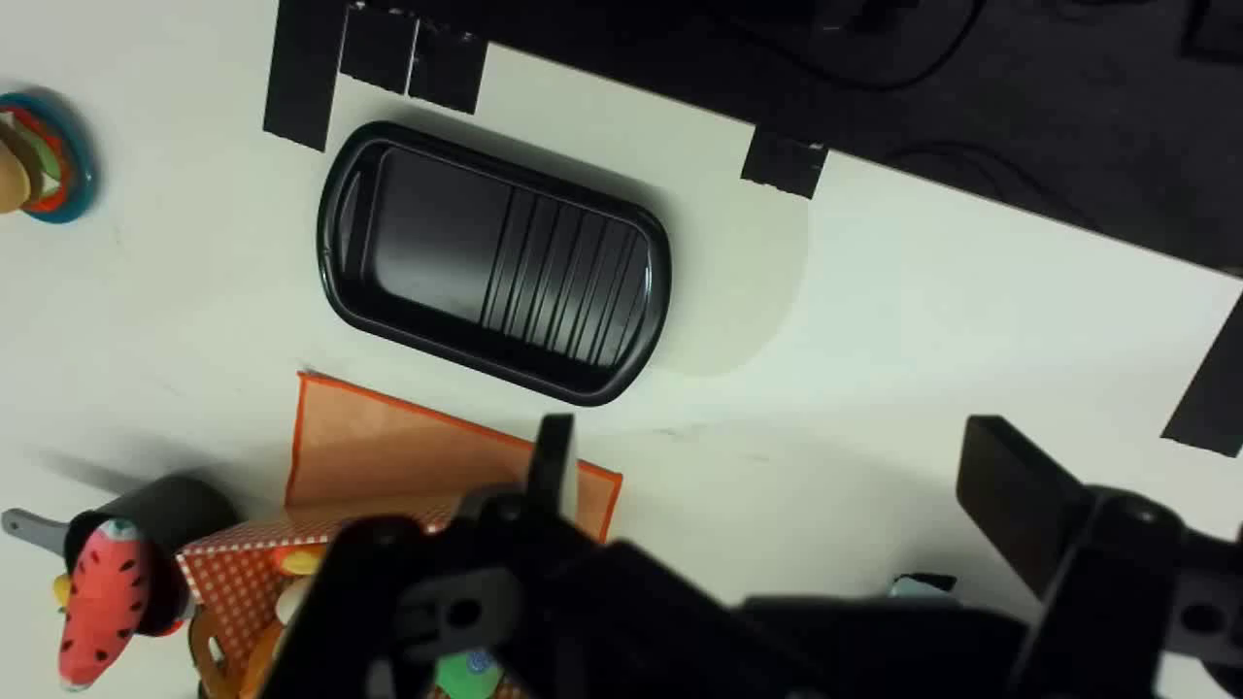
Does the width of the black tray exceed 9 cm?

Yes

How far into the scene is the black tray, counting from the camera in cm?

52.4 cm

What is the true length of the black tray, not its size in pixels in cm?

25.6 cm

